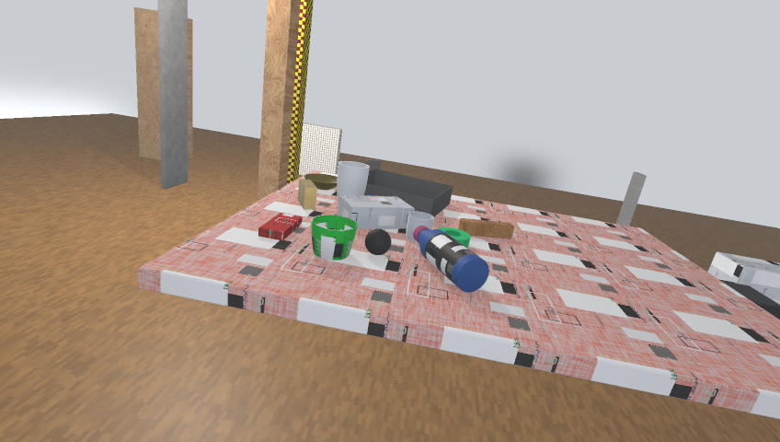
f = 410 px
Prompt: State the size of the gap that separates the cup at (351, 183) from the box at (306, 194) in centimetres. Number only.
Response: 4.6

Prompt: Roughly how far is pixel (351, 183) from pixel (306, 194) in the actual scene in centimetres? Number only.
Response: 9.4

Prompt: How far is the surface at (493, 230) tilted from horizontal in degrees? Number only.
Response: 90

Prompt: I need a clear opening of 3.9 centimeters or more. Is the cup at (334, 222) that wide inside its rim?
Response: yes

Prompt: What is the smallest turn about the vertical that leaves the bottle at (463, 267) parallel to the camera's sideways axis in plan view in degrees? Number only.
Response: 67

